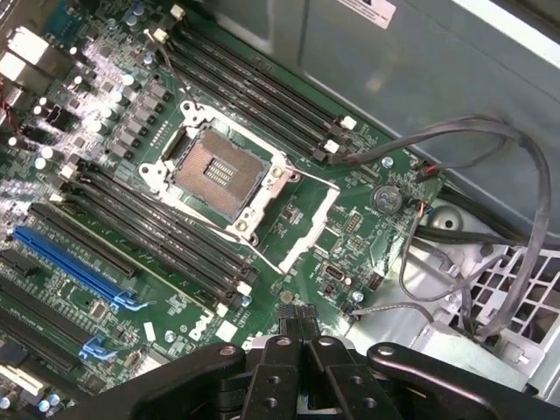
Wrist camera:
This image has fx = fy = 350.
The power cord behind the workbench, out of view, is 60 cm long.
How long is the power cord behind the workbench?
60 cm

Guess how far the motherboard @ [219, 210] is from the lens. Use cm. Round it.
About 25 cm.

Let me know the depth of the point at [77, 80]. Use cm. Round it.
About 24 cm.

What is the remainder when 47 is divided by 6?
The remainder is 5.

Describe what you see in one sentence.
A black gripper reaches toward a green circuit board with a square socket, long slots and cables, inside a grey metal case.

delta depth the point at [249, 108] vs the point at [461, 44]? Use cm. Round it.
About 12 cm.

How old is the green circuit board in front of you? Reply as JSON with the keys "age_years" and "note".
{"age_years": null, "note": "The age of the board can't be told from the photo."}

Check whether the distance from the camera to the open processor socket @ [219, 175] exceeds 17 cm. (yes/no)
Yes.

